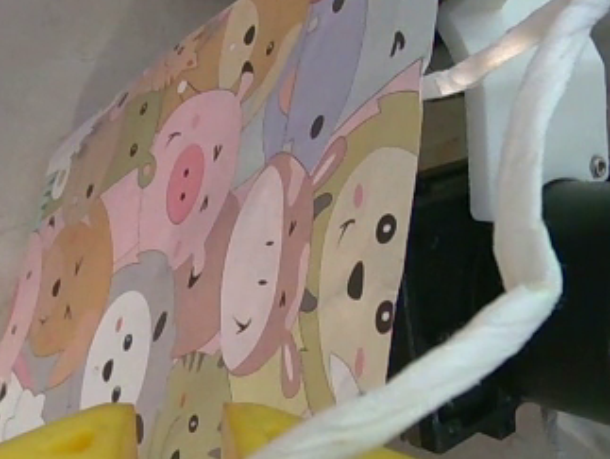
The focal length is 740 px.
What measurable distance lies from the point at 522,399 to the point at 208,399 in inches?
3.07

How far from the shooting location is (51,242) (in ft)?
1.02

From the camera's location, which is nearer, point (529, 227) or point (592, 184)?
point (529, 227)

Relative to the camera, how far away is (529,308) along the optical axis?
89 mm

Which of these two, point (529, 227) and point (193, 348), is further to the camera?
point (193, 348)

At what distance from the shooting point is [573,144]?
0.19 m

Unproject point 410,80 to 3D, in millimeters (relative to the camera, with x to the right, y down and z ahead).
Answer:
(20, -29, 150)

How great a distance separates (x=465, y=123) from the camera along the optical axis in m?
0.18

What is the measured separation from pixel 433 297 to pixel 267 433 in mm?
106

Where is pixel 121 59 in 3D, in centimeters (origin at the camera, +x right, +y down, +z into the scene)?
(-10.1, -9.4, 39.8)

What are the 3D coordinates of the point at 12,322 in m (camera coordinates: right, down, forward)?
(-0.132, 0.043, 0.324)

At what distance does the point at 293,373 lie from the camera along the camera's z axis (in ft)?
0.50

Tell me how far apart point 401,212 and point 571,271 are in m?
0.05

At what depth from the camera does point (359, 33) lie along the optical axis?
16.8 centimetres

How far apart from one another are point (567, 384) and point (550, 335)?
1.1 centimetres

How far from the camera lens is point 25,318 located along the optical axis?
0.31 metres

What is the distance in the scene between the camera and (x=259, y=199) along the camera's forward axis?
0.605 feet

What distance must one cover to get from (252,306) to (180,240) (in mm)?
51

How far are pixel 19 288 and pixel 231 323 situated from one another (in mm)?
188

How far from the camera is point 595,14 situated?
0.349 ft
